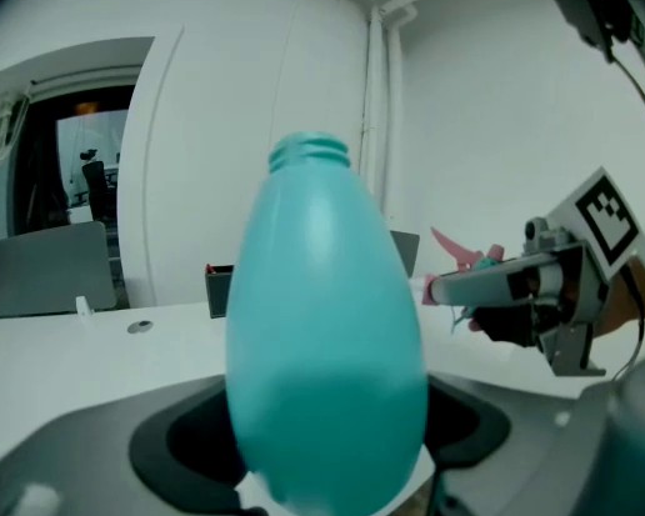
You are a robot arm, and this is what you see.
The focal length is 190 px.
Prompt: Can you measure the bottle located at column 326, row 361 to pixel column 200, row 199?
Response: 76.7 cm.

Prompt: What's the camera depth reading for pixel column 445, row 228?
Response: 91.1 cm.

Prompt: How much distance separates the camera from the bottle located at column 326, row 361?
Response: 5.2 cm.

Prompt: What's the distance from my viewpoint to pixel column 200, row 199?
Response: 62.0 cm.

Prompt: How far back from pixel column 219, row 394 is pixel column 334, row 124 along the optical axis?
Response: 81.3 cm.

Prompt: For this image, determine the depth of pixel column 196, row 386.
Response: 6.1 cm.

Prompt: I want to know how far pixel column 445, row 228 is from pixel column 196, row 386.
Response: 113.1 cm.

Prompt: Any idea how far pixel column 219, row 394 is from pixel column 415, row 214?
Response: 117.1 cm.

